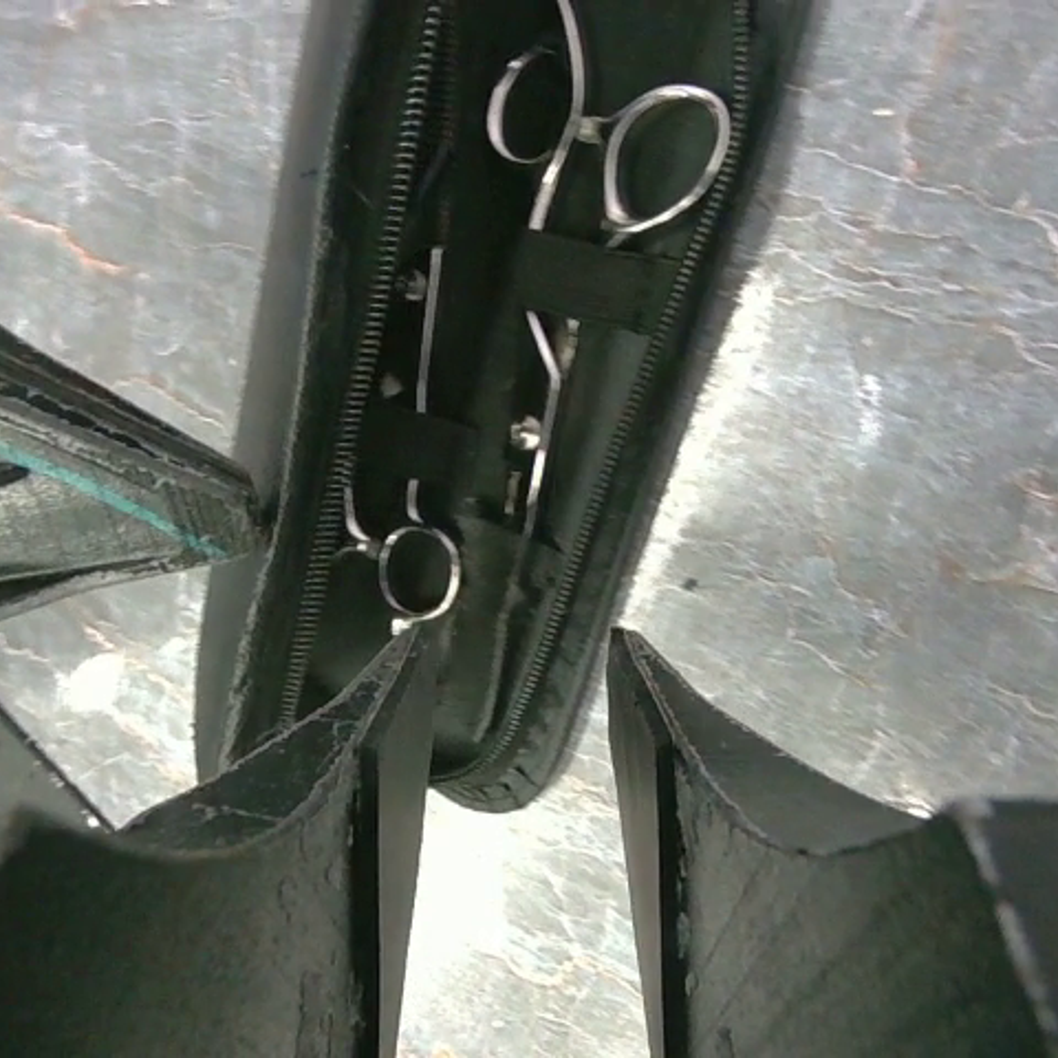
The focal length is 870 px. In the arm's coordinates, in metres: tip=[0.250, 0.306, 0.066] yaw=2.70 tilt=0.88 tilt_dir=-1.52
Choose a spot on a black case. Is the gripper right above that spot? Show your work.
Black case: at (393, 175)
Where the gripper would land: (641, 598)
Offset right in the image ≈ -0.029 m
Offset up in the image ≈ 0.085 m
Image right, in the arm's axes = (cos(yaw), sin(yaw)) = (cos(2.70), sin(2.70)) = (-0.904, 0.427)
Image up, in the arm's axes = (-sin(yaw), cos(yaw)) = (-0.427, -0.904)
Move = offset right · image right + offset up · image up = -0.029 · (-0.904, 0.427) + 0.085 · (-0.427, -0.904) = (-0.010, -0.089) m
Goal = tip + move = (0.250, 0.306) + (-0.010, -0.089) = (0.240, 0.217) m
Distance to move = √((-0.010)² + (-0.089)²) = 0.090 m
Lined up (within 0.02 m)? 0.090 ≥ 0.02, so no
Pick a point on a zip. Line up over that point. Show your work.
Zip: at (516, 717)
Where the gripper would land: (641, 598)
Offset right in the image ≈ -0.030 m
Offset up in the image ≈ -0.031 m
Image right, in the arm's axes = (cos(yaw), sin(yaw)) = (cos(2.70), sin(2.70)) = (-0.904, 0.427)
Image up, in the arm's axes = (-sin(yaw), cos(yaw)) = (-0.427, -0.904)
Move = offset right · image right + offset up · image up = -0.030 · (-0.904, 0.427) + (-0.031) · (-0.427, -0.904) = (0.040, 0.015) m
Goal = tip + move = (0.250, 0.306) + (0.040, 0.015) = (0.290, 0.321) m
Distance to move = √(0.040² + 0.015²) = 0.043 m
Lined up before moving (within 0.02 m)? 0.043 ≥ 0.02, so no
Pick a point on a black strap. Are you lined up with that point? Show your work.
Black strap: at (565, 276)
Where the gripper would land: (641, 598)
Offset right in the image ≈ -0.014 m
Offset up in the image ≈ 0.071 m
Image right, in the arm's axes = (cos(yaw), sin(yaw)) = (cos(2.70), sin(2.70)) = (-0.904, 0.427)
Image up, in the arm's axes = (-sin(yaw), cos(yaw)) = (-0.427, -0.904)
Move = offset right · image right + offset up · image up = -0.014 · (-0.904, 0.427) + 0.071 · (-0.427, -0.904) = (-0.018, -0.070) m
Goal = tip + move = (0.250, 0.306) + (-0.018, -0.070) = (0.232, 0.236) m
Distance to move = √((-0.018)² + (-0.070)²) = 0.072 m
Lined up (within 0.02 m)? 0.072 ≥ 0.02, so no
